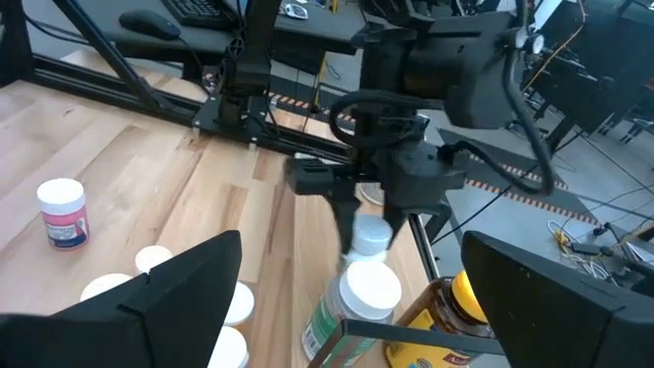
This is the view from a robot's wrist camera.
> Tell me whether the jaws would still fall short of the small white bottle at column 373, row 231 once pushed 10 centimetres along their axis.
yep
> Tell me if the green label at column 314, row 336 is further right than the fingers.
nope
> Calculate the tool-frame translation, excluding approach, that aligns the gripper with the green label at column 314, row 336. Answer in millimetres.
left by 21 millimetres; down by 185 millimetres
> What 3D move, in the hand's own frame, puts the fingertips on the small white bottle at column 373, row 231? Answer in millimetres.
right by 40 millimetres; down by 110 millimetres; forward by 213 millimetres
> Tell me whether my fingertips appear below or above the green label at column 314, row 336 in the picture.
above
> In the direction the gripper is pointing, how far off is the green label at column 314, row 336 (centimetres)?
about 14.5 centimetres
